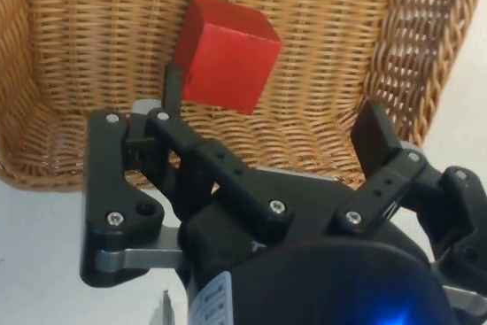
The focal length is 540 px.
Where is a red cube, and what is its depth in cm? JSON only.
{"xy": [226, 54], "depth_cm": 31.6}
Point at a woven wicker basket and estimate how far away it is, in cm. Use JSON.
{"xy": [27, 81], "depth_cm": 35.2}
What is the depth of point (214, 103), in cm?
33.5
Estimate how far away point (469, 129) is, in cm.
46.4
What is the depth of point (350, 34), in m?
0.382
